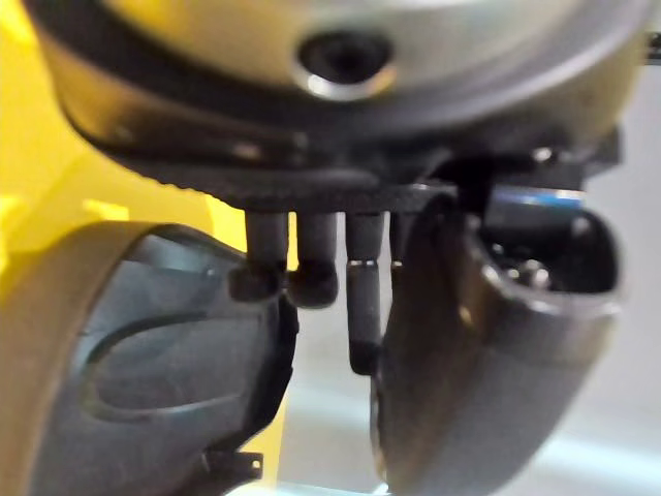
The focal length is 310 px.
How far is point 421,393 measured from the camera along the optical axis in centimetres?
6.4

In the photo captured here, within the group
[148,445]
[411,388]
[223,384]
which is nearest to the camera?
[411,388]

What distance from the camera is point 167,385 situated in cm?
16.8

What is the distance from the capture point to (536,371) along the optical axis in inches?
1.85

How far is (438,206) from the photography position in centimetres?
6.0

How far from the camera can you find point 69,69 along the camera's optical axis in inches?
1.71

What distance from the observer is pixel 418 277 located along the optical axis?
0.063 m

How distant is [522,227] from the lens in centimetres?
5.1

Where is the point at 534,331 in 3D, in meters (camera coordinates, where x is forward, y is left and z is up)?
(0.044, -0.027, -0.010)

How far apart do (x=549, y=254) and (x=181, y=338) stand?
0.181 m

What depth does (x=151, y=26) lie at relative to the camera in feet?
0.132

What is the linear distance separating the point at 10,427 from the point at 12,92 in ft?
0.357

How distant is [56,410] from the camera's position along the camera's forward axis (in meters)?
0.114

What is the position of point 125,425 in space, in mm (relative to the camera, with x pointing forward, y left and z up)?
(144, 102, -76)

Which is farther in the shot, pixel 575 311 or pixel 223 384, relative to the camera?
pixel 223 384

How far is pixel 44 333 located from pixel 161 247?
6.2cm

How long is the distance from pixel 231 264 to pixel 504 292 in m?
0.190

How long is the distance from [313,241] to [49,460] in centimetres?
12.7

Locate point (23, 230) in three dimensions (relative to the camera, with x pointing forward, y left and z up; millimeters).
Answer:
(108, 113, 11)

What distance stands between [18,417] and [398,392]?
0.120 metres

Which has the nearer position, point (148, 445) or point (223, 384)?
point (148, 445)

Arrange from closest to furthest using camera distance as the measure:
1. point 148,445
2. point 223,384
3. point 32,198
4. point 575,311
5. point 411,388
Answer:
point 575,311 < point 411,388 < point 32,198 < point 148,445 < point 223,384

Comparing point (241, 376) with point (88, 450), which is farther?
point (241, 376)
